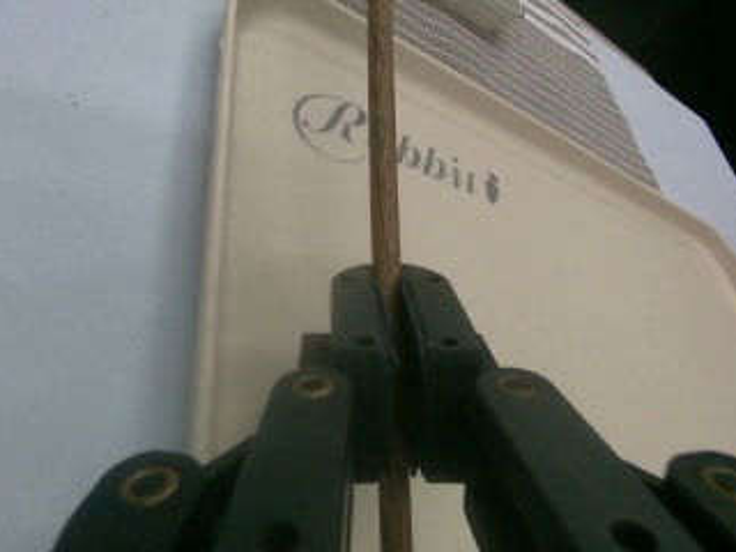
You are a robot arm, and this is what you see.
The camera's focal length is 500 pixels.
Estimate the distance that separates the brown chopstick located at x=380, y=148 and the surface at x=74, y=470. [centimeters] Format: JSON
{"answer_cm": 9.2}
What is the distance between the surface at x=640, y=198 and the beige rabbit tray located at x=562, y=300, measured point to point (centimeters)? Format: JSON
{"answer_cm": 14.7}
How much distance separates the camera from the surface at x=640, y=198 (centimeters)? Format: JSON
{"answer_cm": 31.7}
